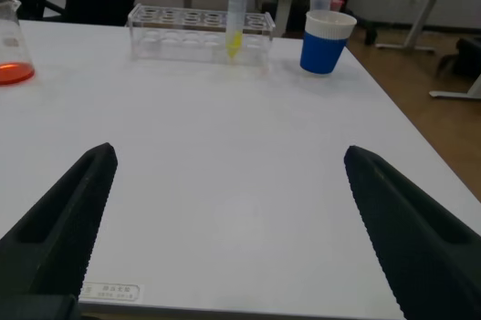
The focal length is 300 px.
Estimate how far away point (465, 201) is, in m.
0.312
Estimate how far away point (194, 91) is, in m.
0.449
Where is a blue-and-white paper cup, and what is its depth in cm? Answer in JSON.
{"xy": [329, 27], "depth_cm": 44.5}
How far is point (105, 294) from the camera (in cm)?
21.8
